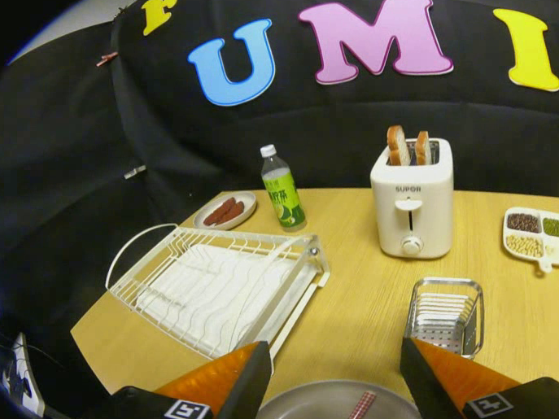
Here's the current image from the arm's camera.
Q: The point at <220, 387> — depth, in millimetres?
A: 84 millimetres, roughly.
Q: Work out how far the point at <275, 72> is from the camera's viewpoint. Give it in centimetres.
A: Looks like 65.8 centimetres.
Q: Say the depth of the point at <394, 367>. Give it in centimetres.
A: The depth is 23.5 centimetres.
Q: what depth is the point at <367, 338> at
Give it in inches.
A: The camera is 11.4 inches from the point at <367, 338>.
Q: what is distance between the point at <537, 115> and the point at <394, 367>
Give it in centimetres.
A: I'd say 73.1 centimetres.
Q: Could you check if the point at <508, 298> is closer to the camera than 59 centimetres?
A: yes
